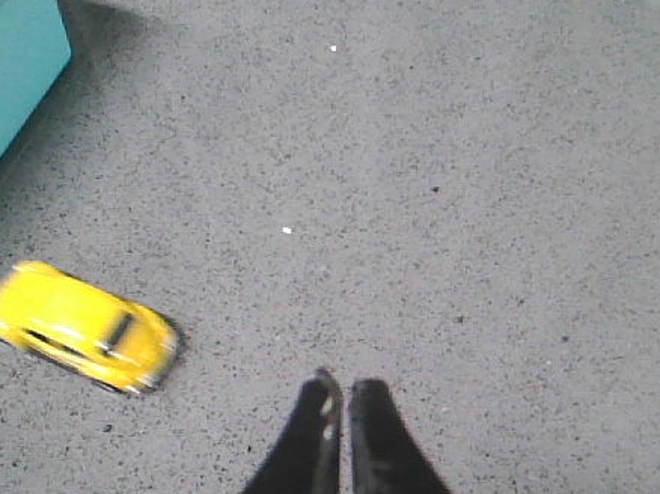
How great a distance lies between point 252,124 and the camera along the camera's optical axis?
1.644 ft

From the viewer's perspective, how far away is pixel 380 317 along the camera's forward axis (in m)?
0.430

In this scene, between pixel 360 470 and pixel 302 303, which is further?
pixel 302 303

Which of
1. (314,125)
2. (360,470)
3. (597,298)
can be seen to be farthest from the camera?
(314,125)

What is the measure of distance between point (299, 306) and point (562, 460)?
16.6cm

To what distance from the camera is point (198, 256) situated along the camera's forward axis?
1.483 feet

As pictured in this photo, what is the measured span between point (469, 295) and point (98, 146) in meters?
0.261

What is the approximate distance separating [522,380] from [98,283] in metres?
0.252

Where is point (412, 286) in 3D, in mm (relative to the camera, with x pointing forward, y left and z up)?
(439, -49, -24)

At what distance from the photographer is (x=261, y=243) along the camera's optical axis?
0.456m

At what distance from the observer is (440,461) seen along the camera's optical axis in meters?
0.388

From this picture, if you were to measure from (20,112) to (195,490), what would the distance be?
273 mm

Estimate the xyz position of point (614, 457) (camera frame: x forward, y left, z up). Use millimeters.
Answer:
(388, -148, -110)

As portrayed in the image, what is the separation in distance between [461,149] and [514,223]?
0.064 metres

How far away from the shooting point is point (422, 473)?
0.280 feet

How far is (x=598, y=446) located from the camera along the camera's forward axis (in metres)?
0.391

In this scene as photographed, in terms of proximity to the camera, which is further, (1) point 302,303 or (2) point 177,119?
(2) point 177,119

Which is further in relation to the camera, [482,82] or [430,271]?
[482,82]

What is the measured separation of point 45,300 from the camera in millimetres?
399

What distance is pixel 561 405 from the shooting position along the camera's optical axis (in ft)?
1.318

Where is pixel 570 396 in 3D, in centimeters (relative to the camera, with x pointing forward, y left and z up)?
(40.4, -13.1, -8.2)

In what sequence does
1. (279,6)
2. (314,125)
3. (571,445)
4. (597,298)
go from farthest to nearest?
1. (279,6)
2. (314,125)
3. (597,298)
4. (571,445)

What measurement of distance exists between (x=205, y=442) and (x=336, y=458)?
324 mm
